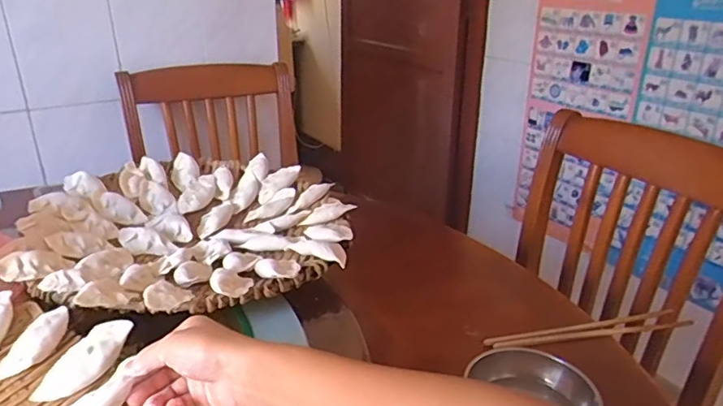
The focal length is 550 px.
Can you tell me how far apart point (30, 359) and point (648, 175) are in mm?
846

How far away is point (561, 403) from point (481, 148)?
5.910 ft

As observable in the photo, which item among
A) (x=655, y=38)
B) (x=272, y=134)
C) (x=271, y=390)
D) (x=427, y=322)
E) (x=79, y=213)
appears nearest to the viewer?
(x=271, y=390)

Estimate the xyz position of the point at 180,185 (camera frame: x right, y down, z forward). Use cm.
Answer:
(-27.7, -2.7, 84.4)

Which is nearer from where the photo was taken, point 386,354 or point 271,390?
point 271,390

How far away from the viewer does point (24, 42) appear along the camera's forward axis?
1.19 meters

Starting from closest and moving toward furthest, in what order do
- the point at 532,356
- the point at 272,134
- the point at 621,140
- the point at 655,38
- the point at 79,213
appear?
the point at 532,356 → the point at 79,213 → the point at 621,140 → the point at 272,134 → the point at 655,38

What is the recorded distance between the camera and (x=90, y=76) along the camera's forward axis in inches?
50.34

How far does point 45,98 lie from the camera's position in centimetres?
123.9

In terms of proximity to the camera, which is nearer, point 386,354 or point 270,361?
point 270,361

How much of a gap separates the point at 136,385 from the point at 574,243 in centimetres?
79.8

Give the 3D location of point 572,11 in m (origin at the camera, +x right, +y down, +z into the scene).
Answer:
(0.704, -0.639, 1.842)

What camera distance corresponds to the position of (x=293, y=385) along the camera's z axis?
1.181 feet

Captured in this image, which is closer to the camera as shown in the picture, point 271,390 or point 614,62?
point 271,390

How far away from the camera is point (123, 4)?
1.27 m

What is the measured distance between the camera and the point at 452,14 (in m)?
2.13

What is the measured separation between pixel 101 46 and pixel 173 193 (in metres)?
0.65

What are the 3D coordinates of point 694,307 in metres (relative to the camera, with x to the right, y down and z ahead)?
(0.967, 0.303, 1.604)

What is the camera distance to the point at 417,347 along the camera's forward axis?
640 mm

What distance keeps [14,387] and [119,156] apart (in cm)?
98.0

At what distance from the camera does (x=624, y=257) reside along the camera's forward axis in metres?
1.08

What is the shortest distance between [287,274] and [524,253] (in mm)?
634

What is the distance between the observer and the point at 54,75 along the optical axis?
48.71 inches
